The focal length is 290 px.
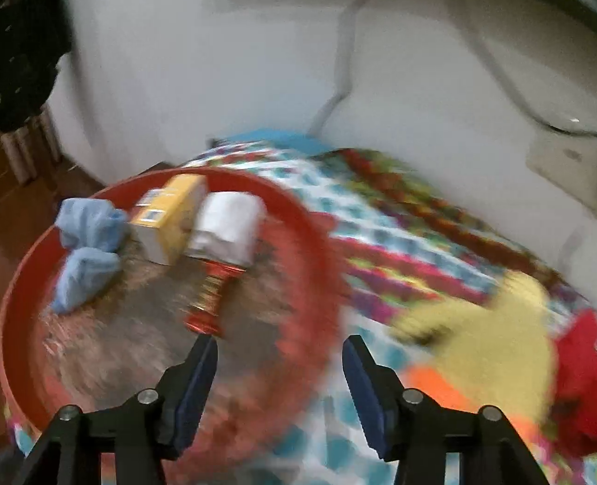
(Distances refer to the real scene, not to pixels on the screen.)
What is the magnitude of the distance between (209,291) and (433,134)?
308 mm

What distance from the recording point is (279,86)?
0.40 m

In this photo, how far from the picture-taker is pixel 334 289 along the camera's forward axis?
20.4cm

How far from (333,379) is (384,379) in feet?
0.39

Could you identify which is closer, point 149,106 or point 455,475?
point 455,475

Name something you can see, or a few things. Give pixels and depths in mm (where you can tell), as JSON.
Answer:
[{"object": "red snack packet", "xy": [213, 294], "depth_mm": 221}, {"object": "red tray", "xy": [20, 278]}, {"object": "white roll", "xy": [229, 227], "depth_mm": 237}]

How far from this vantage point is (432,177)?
33.8cm

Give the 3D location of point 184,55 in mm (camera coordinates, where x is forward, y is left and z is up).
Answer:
(465, 224, 393)

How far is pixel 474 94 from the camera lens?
0.25 m

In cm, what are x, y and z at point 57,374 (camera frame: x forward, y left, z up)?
(15.6, 20.3, -10.7)

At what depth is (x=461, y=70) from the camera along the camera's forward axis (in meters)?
0.24

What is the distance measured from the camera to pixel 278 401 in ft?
0.56

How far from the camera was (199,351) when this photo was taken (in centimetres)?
9.4

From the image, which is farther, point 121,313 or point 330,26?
point 330,26

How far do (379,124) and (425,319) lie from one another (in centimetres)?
25.7

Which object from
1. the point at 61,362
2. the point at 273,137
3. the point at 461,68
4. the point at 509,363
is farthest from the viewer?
the point at 273,137

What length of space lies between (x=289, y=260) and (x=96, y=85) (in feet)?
3.59

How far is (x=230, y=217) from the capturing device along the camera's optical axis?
24.1 cm
